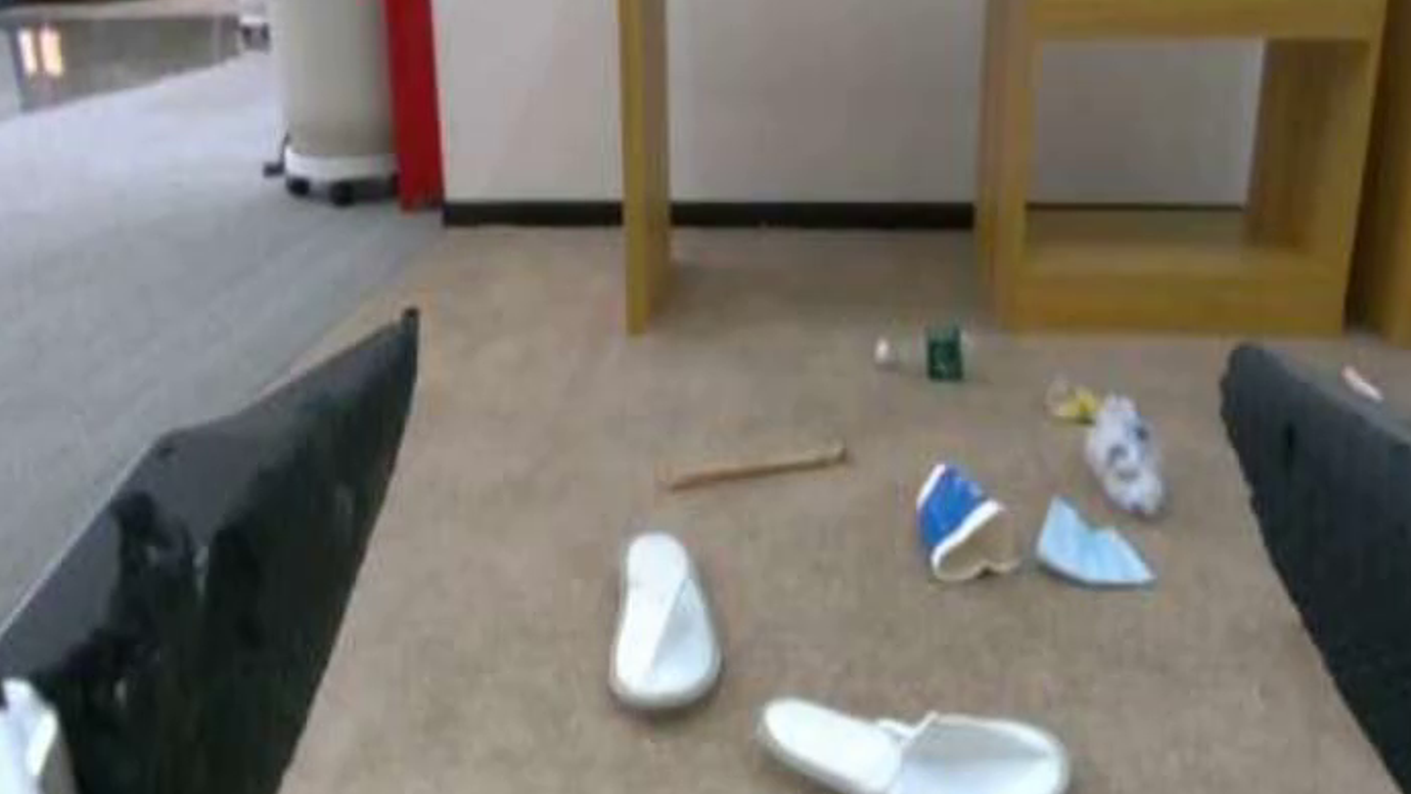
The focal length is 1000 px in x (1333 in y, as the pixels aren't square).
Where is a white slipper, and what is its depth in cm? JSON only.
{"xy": [956, 772], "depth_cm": 79.5}
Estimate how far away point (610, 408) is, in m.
1.45
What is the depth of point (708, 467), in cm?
126.3
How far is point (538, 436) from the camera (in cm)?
137.2
